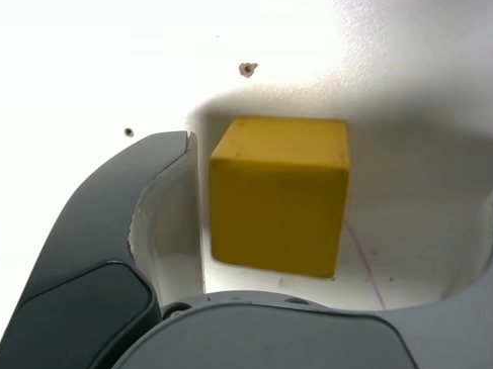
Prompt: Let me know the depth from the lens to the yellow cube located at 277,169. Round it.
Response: about 11 centimeters

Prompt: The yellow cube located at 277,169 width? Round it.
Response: about 4 centimeters

